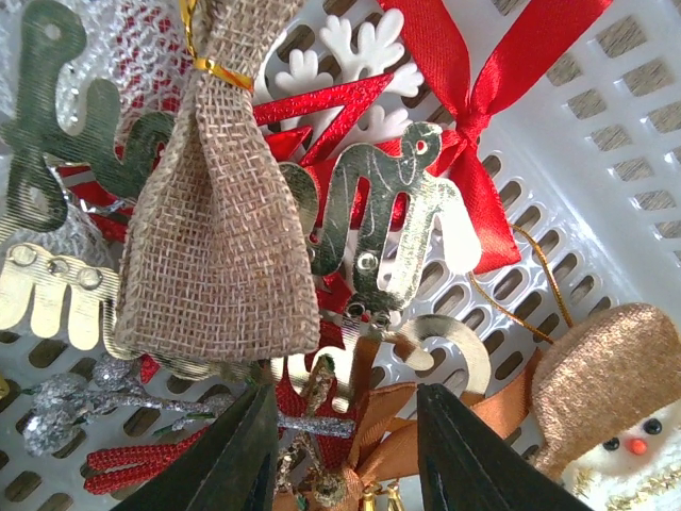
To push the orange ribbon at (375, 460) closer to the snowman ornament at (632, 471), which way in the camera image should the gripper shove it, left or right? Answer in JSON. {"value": "right"}
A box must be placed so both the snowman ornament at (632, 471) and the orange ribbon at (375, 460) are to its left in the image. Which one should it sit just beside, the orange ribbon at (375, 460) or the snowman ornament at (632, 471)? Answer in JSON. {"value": "the snowman ornament"}
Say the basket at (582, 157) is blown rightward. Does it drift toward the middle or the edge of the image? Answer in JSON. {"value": "the edge"}
